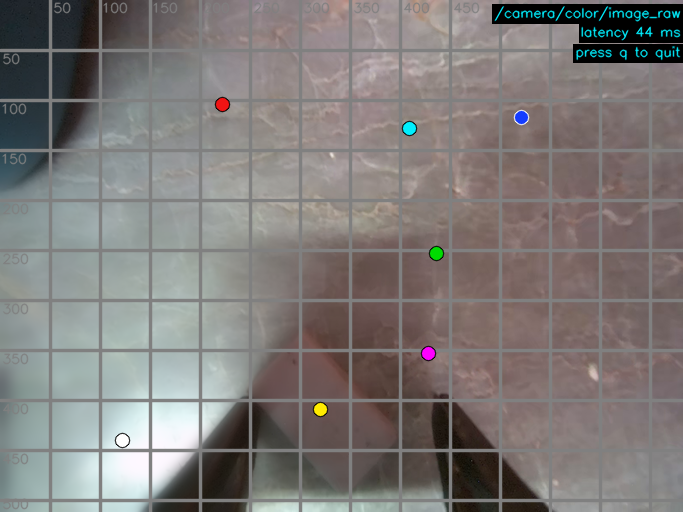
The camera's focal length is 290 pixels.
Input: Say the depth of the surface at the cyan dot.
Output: 104mm
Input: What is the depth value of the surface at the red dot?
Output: 101mm
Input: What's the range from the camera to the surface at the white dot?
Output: 99mm
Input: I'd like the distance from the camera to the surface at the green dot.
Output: 104mm
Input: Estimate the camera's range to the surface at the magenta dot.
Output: 104mm
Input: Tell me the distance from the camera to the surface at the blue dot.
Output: 106mm
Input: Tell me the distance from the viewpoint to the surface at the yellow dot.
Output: 91mm
